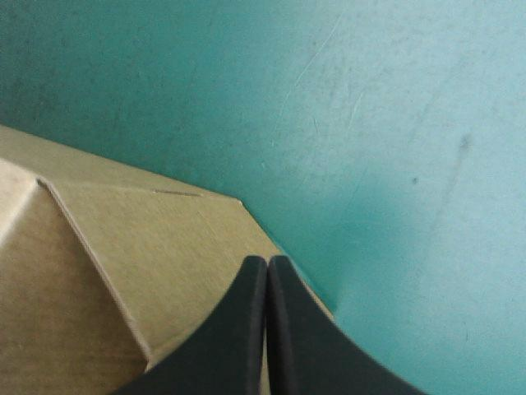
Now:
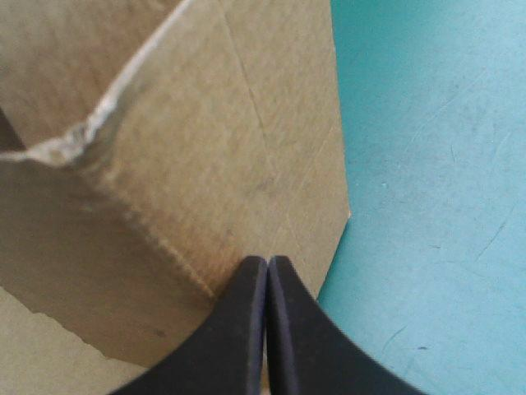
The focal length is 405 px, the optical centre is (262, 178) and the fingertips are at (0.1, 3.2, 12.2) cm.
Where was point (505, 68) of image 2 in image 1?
[358, 12]
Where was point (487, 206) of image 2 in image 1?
[346, 171]
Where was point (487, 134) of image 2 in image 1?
[343, 97]
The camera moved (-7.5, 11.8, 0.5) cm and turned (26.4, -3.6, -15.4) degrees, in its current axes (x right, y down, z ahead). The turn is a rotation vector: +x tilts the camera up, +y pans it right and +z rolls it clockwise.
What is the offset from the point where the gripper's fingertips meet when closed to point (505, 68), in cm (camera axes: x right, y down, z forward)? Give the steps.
In image 1: (358, 12)
Lens distortion: small
Corrected for the turn = (358, 12) rotated by (-26.4, 3.6, 15.4) degrees = (393, 237)
Disparity in y = 237 − 68 = 169 px
Pixels from centre = 237 − 178 = 59 px
Depth = (focal length × move down − pixels from centre × move ahead) ÷ disparity = (405 × 11.8 − 59 × 0.5) ÷ 169 = (4779 − 29.5) ÷ 169 = 4749.5 ÷ 169 = 28.1 cm
Right of the camera ≈ 16.7 cm
Down from the camera ≈ -7.5 cm
Offset = (right, down, depth) − fingertips = (16.7, -7.5, 28.1) − (0.1, 3.2, 12.2) = (16.6, -10.7, 15.9) cm
Would the fingertips close on that exact spot? no
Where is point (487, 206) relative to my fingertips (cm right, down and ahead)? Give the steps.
In image 1: (346, 171)
Lens distortion: small
Corrected for the turn = (346, 171) rotated by (-26.4, 3.6, 15.4) degrees = (356, 401)
Disparity in y = 401 − 206 = 195 px
Pixels from centre = 401 − 178 = 223 px
Depth = (focal length × move down − pixels from centre × move ahead) ÷ disparity = (405 × 11.8 − 223 × 0.5) ÷ 195 = (4779 − 111.5) ÷ 195 = 4667.5 ÷ 195 = 23.9 cm
Right of the camera = (x − centre x) × depth ÷ focal length = (487 − 262) × 23.9 ÷ 405 = 13.3 cm
Down from the camera = (y − centre y) × depth ÷ focal length = (206 − 178) × 23.9 ÷ 405 = 1.7 cm
Offset = (right, down, depth) − fingertips = (13.3, 1.7, 23.9) − (0.1, 3.2, 12.2) = (13.2, -1.5, 11.7) cm
Would the fingertips close on that exact spot? no
